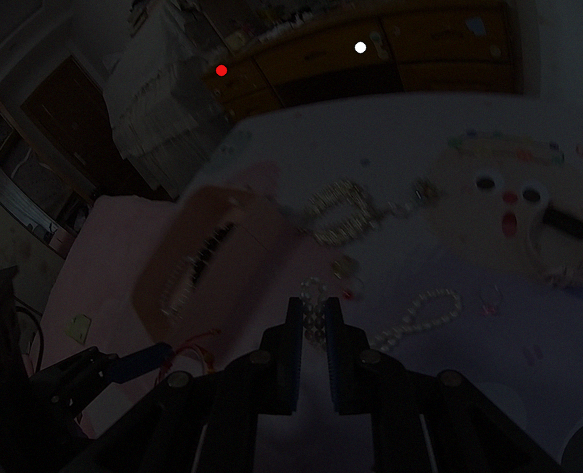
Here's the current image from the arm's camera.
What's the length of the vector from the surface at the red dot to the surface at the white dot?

59.3 cm

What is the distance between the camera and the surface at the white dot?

60.1 cm

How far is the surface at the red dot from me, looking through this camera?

91.2 cm

